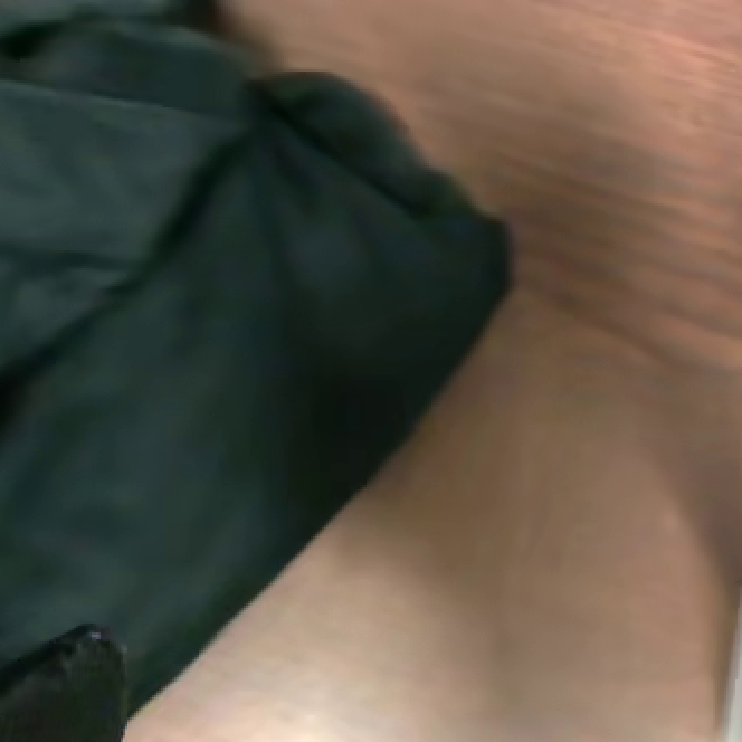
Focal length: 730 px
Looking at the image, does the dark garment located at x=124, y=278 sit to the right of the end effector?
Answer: Nope.
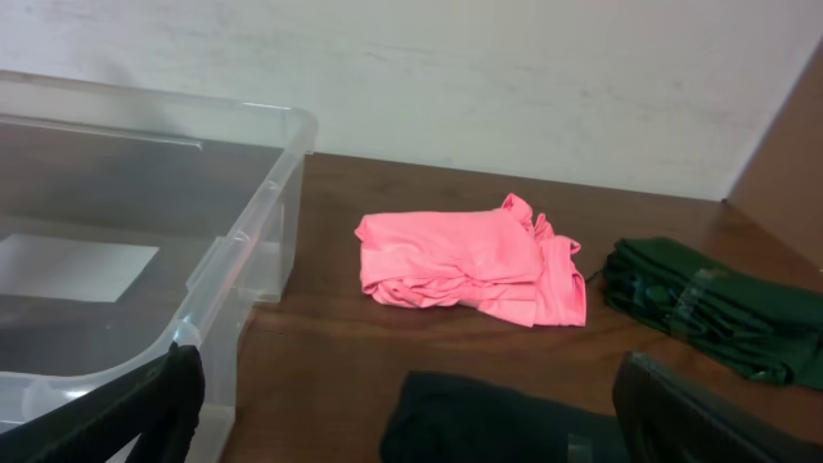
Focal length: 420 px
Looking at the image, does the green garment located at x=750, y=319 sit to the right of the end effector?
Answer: Yep.
